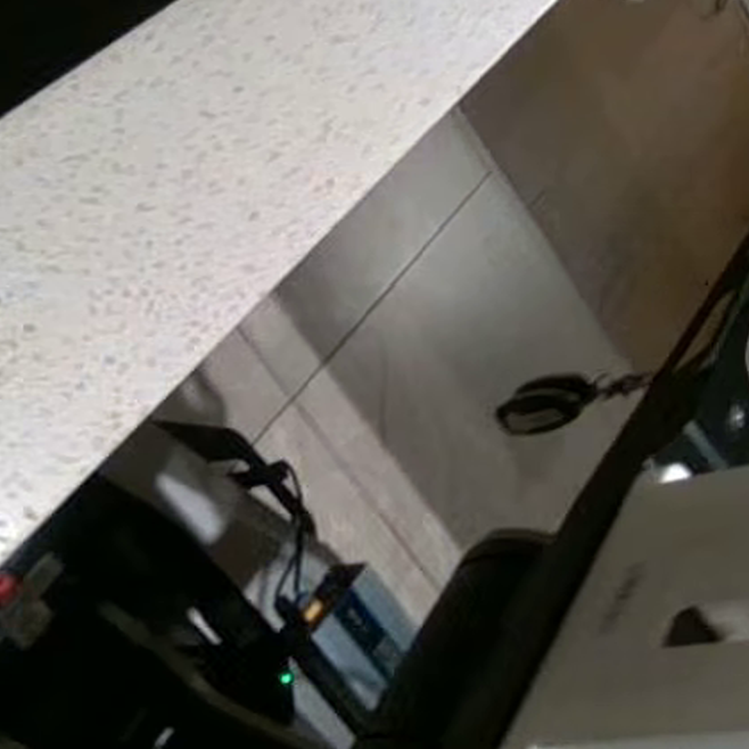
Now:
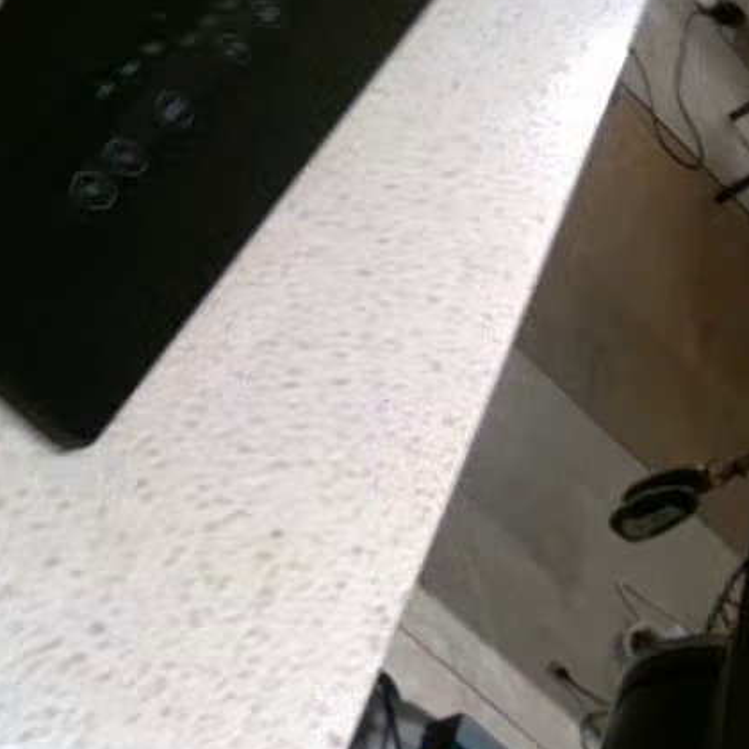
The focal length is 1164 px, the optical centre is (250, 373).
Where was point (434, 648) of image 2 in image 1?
[379, 503]
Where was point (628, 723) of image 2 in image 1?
[453, 592]
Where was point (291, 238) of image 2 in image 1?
[137, 67]
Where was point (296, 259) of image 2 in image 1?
[136, 88]
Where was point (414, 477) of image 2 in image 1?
[192, 309]
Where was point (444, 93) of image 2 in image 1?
out of view
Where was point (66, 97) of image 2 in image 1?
out of view
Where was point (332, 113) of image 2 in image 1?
out of view
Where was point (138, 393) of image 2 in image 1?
out of view
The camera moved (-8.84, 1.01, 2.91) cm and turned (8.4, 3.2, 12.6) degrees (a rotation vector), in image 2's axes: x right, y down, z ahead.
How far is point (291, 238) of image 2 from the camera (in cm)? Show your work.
In image 1: (137, 67)
Lens distortion: small
Corrected for the turn = (137, 67) rotated by (-8.4, -3.2, -12.6) degrees = (30, 279)
Disparity in x = 30 - 291 = -261 px
Pixels from centre = 30 - 250 = -220 px
Depth = (focal length * move right - pixels from centre * move ahead) / disparity = (1164 * (-8.84) - (-220) * 2.91) / (-261) = (-10289.76 - (-640.2)) / (-261) = -9649.56 / (-261) = 37.0 cm
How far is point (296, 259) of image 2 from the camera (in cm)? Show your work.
In image 1: (136, 88)
Lens distortion: small
Corrected for the turn = (136, 88) rotated by (-8.4, -3.2, -12.6) degrees = (33, 299)
Disparity in x = 33 - 296 = -263 px
Pixels from centre = 33 - 250 = -217 px
Depth = (focal length * move right - pixels from centre * move ahead) / disparity = (1164 * (-8.84) - (-217) * 2.91) / (-263) = (-10289.76 - (-631.47)) / (-263) = -9658.29 / (-263) = 36.7 cm
